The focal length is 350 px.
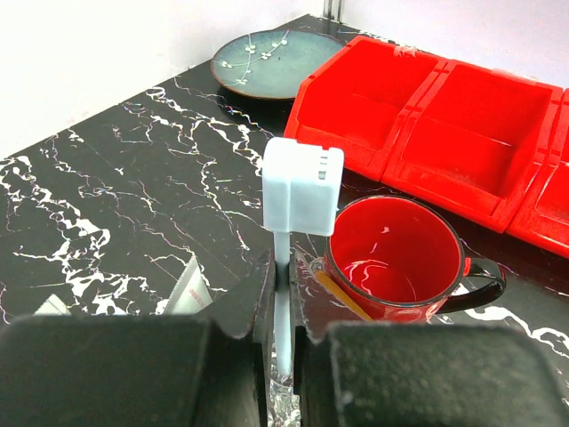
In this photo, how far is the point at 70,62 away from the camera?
0.43 m

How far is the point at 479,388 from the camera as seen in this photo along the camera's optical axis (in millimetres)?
30

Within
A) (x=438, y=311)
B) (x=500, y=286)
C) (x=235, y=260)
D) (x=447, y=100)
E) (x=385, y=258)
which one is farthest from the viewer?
(x=447, y=100)

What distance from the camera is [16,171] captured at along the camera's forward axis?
0.41 m

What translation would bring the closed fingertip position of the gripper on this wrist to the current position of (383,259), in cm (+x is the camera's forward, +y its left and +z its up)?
(15.3, -8.7, -1.8)

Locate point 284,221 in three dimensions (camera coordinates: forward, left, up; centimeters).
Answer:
(10.3, 0.1, -0.1)

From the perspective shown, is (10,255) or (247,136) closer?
(10,255)

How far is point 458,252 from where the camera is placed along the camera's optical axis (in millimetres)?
222

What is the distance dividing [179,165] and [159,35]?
226 mm

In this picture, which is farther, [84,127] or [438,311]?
[84,127]

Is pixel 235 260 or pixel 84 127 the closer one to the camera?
pixel 235 260

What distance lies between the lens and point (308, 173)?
0.09 meters

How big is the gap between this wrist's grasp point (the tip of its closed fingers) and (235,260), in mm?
185

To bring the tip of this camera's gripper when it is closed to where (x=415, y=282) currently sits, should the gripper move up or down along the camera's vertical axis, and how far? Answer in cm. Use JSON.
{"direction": "down", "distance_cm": 3.4}

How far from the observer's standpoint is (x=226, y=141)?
44.0 centimetres

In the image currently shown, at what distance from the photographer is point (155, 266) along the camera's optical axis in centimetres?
32.4

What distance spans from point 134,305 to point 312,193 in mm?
261

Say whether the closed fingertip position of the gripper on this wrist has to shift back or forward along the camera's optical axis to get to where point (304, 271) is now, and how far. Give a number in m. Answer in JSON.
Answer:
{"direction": "back", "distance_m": 0.030}

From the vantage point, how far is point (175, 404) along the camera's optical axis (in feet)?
0.12

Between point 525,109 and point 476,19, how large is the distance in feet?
0.95

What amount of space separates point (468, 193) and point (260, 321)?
0.968ft

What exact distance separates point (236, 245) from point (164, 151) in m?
0.18

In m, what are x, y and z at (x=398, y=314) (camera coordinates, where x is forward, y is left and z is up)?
(0.207, -0.068, -0.058)

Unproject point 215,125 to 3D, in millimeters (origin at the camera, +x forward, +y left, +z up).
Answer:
(463, 94, 121)

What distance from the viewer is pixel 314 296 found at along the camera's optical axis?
0.10m

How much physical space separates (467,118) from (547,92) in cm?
8.4

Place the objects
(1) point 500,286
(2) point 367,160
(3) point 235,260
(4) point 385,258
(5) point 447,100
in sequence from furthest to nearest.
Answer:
(5) point 447,100
(2) point 367,160
(3) point 235,260
(4) point 385,258
(1) point 500,286
